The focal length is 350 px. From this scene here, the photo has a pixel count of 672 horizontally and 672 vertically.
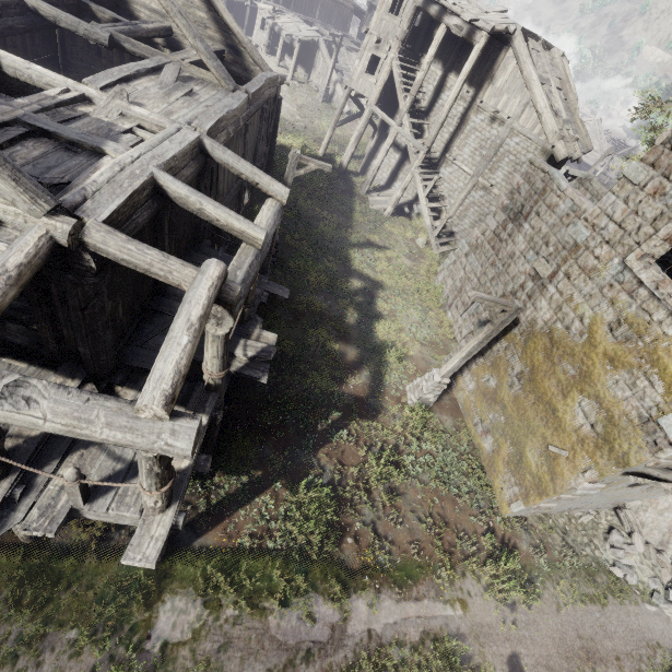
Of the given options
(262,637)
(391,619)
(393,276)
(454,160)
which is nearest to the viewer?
(262,637)

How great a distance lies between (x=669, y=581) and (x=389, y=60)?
25.2 m

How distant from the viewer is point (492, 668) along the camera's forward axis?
8.05 metres

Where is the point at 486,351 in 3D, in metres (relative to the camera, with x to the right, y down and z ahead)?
(5.30, 0.54, 12.29)

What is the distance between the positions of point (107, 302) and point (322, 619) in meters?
7.88

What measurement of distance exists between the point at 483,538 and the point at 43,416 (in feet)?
35.1

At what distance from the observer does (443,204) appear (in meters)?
21.4

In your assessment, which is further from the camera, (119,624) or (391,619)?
(391,619)

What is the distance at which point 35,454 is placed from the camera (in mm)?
5739

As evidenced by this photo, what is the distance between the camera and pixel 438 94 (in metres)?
20.0

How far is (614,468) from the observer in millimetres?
8075

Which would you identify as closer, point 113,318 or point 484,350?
point 113,318

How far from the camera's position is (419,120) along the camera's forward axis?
2023cm

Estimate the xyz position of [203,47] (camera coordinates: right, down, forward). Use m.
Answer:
(-4.09, -8.91, 10.77)

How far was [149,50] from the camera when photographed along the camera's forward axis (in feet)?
36.5

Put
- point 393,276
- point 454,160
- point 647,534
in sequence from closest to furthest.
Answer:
point 647,534
point 393,276
point 454,160

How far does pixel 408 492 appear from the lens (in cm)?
1044

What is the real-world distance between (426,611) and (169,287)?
1015cm

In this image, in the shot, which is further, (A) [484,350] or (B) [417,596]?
(A) [484,350]

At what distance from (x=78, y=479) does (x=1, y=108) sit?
22.0ft

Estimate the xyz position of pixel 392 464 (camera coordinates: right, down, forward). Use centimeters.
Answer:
(169, 383, 1041)

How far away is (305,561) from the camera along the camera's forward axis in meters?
8.59

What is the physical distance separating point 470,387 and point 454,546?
17.3 feet
